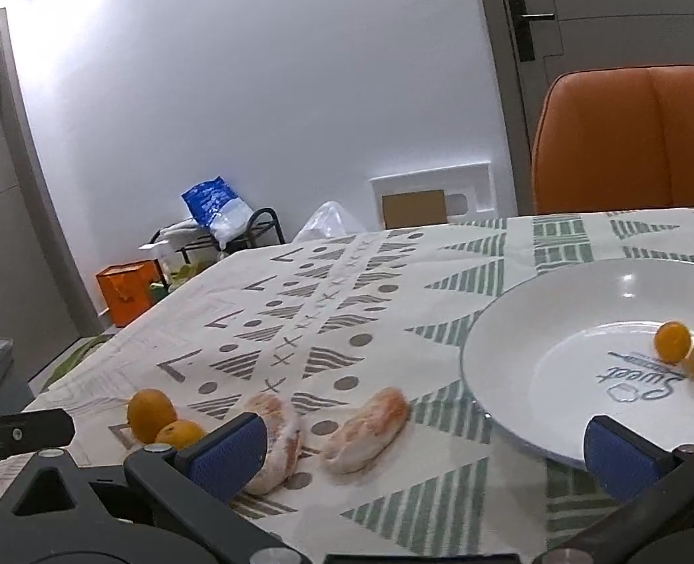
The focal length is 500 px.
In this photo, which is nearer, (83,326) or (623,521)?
(623,521)

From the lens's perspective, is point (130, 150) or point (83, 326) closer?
point (130, 150)

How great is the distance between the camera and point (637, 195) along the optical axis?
0.687m

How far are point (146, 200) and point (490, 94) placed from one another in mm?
1737

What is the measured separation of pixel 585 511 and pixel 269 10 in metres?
1.997

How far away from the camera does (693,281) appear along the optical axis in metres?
0.281

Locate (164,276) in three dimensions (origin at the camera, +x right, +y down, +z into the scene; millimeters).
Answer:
(-883, -32, 2279)

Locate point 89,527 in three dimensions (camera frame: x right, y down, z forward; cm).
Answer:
(-4.0, 3.5, 6.0)

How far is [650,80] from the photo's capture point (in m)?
0.676

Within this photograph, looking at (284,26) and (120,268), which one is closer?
(284,26)

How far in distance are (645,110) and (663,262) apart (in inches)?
20.63

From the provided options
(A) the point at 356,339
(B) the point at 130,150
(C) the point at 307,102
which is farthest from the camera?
(B) the point at 130,150

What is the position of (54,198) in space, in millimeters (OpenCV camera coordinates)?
(-1701, -481, 2473)

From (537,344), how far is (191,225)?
201.3 centimetres

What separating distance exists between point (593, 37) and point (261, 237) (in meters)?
1.526

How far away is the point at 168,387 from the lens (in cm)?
41.3

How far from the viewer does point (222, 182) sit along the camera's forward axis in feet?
7.040

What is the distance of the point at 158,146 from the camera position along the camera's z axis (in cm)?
222.3

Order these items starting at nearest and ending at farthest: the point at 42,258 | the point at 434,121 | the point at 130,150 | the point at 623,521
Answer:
1. the point at 623,521
2. the point at 434,121
3. the point at 130,150
4. the point at 42,258

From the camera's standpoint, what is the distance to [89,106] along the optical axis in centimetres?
228.2

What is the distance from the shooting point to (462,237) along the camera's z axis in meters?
0.546

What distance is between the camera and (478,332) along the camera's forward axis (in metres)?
0.297

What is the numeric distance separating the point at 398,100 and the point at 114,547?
6.001ft
